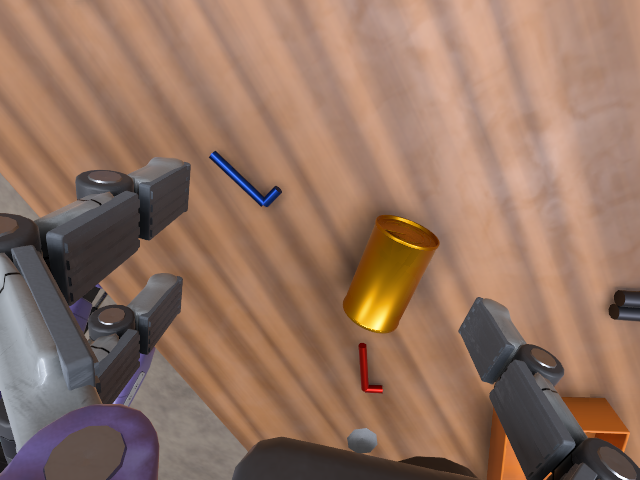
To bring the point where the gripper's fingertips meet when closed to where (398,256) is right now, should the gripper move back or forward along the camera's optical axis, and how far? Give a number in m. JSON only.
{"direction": "forward", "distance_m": 0.146}

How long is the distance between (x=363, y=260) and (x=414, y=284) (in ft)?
0.169

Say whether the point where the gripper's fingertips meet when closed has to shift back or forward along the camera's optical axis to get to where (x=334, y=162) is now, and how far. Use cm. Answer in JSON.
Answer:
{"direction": "forward", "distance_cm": 18.0}

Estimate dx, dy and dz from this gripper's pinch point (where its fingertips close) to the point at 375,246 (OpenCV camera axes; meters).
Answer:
(0.046, -0.012, 0.159)

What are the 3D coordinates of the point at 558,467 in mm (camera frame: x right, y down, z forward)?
(69, 66, 100)

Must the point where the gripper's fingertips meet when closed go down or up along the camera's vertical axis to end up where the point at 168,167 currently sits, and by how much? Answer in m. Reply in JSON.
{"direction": "up", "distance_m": 0.043}

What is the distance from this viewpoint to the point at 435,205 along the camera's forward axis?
33.6 centimetres

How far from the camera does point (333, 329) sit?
0.417 meters

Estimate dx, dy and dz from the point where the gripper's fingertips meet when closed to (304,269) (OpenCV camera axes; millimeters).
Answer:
(-21, 16, 234)

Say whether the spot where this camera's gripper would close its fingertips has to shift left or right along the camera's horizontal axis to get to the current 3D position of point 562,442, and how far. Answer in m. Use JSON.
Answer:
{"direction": "right", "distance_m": 0.062}

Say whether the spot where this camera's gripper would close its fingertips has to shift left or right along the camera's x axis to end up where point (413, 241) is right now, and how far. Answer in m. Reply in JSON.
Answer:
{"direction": "right", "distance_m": 0.080}

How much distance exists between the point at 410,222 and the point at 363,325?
0.367ft

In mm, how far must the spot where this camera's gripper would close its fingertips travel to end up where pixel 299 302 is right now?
262

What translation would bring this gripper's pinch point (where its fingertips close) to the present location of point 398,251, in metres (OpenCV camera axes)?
(0.064, -0.008, 0.144)

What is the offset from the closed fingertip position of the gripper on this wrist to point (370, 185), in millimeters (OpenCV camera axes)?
(45, -71, 184)

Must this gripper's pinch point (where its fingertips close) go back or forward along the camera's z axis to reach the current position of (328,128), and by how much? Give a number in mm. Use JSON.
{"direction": "forward", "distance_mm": 168}

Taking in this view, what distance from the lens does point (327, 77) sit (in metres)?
0.303

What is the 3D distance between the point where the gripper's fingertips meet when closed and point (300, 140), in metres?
0.210

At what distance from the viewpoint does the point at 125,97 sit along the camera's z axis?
33.7 cm
